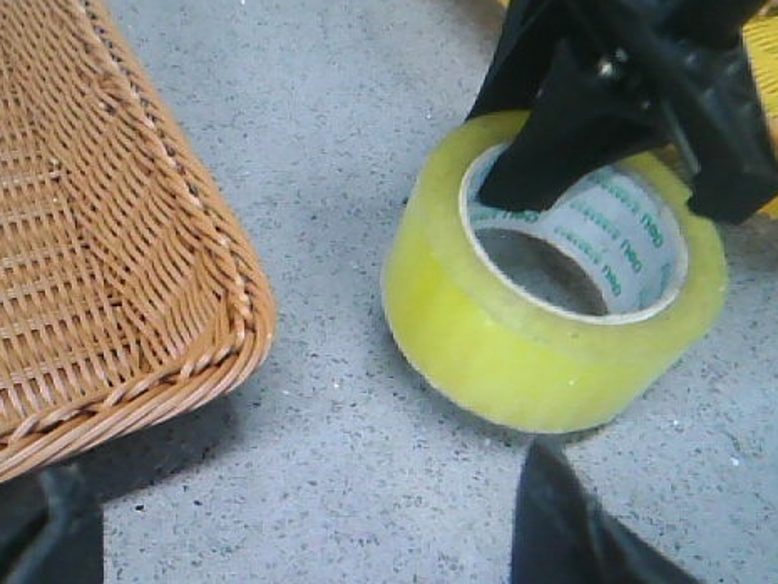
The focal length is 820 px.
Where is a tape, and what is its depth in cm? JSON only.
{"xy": [524, 362], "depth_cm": 26.3}
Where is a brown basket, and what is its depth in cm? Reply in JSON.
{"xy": [27, 278], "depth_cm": 32.8}
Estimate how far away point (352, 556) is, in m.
0.28
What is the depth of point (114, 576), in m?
0.27
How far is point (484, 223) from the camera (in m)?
0.33
